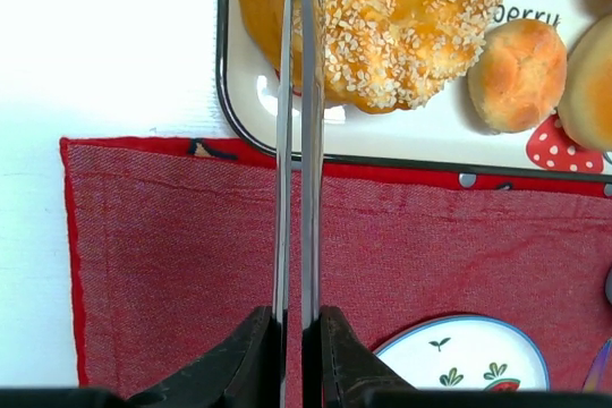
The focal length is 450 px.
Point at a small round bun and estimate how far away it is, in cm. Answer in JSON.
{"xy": [517, 81], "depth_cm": 27.3}
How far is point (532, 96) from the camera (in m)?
0.279
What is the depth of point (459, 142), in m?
0.313
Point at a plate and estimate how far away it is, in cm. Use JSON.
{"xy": [441, 136], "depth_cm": 30.8}
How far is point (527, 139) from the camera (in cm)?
32.9
